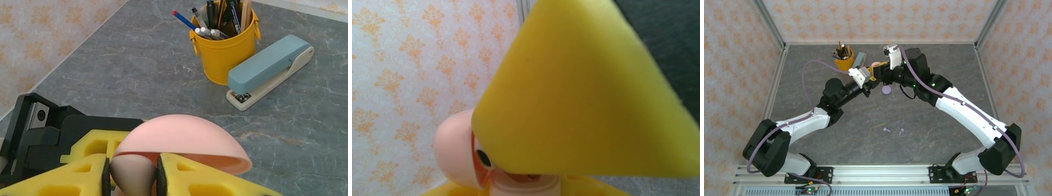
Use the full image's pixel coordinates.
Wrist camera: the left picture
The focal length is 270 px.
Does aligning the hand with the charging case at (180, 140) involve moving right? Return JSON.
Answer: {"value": true}
